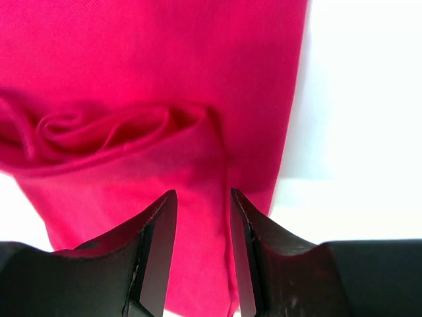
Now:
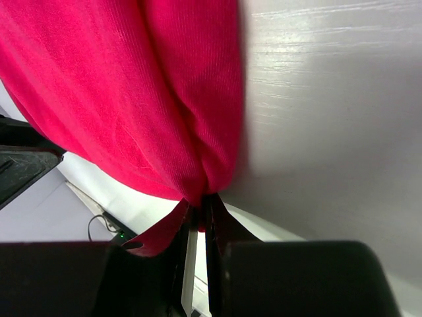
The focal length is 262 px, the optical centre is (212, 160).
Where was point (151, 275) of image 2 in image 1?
on the gripper
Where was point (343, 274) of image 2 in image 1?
on the gripper
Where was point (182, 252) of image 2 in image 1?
on the gripper
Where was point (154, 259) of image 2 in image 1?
on the gripper
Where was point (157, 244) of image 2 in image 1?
on the gripper
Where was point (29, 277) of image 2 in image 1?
on the gripper
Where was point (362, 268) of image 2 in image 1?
on the gripper
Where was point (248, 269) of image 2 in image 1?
on the gripper
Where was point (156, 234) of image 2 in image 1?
on the gripper
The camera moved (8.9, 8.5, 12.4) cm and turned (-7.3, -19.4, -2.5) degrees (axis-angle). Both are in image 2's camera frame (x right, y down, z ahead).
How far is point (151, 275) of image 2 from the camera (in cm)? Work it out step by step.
In image 1: it moves with the camera, so can't triangulate
Depth by eye ≈ 4.9 cm
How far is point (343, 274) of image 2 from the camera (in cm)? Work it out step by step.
In image 1: it moves with the camera, so can't triangulate
Depth by eye ≈ 3.1 cm
